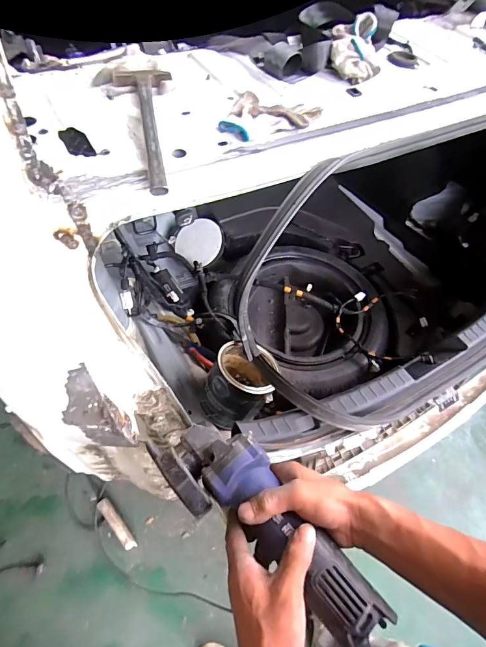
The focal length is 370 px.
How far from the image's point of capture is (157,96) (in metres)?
0.652

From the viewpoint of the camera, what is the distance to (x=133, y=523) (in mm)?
1234

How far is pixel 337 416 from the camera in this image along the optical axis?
68.3 centimetres

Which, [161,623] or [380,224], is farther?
[380,224]

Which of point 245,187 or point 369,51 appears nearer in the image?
point 245,187

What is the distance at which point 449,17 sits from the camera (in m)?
1.091

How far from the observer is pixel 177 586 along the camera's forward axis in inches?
45.96

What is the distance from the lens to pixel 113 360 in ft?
1.532

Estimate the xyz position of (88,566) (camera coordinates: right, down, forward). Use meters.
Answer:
(-0.482, 0.756, 1.161)

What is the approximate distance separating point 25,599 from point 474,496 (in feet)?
5.048

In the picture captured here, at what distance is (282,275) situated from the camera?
128.6 centimetres

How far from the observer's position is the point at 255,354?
76.8 cm

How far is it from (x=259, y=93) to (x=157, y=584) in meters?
1.361

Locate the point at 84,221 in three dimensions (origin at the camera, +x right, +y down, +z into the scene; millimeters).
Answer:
(-218, -141, 514)

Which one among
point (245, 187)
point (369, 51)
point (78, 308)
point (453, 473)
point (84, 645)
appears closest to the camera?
point (78, 308)

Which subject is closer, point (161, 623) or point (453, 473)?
point (161, 623)

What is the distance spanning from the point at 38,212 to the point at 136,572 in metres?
1.146

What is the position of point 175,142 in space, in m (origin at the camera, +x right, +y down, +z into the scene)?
(-0.104, -0.281, 0.578)

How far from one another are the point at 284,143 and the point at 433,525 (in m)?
0.539

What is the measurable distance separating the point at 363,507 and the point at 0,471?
1378 millimetres

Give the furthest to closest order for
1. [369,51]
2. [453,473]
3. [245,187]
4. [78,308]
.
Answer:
[453,473] → [369,51] → [245,187] → [78,308]

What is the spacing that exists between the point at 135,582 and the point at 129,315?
832 mm

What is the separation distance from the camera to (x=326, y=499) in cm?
36.8
